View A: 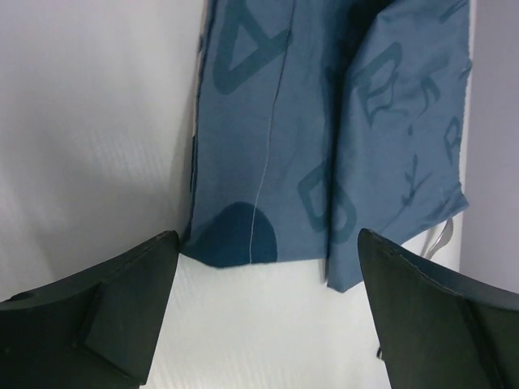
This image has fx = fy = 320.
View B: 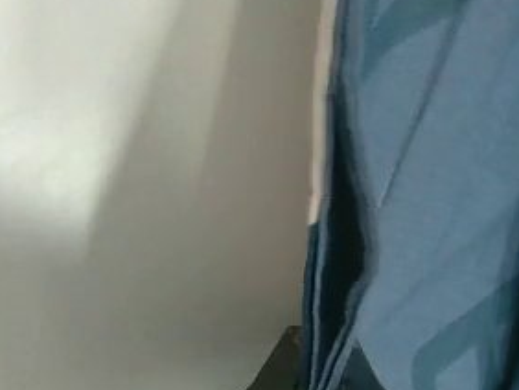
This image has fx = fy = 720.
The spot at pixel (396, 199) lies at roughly 16.1 cm from the camera.
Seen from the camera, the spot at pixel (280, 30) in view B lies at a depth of 13.2 cm.
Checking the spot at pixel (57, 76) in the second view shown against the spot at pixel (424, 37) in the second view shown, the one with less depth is the spot at pixel (57, 76) in the second view shown.
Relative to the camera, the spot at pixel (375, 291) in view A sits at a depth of 12.2 cm.
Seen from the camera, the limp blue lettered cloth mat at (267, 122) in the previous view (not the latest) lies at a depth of 17.2 cm.
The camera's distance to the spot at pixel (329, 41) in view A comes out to 19.6 cm.
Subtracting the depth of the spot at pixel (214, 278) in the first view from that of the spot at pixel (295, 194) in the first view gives 3.1 cm.
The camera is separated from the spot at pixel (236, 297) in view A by 17.5 cm.
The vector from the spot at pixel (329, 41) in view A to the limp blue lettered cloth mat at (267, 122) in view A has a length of 7.2 cm.
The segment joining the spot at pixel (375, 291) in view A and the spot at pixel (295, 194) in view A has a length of 8.5 cm.
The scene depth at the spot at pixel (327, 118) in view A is 20.5 cm.
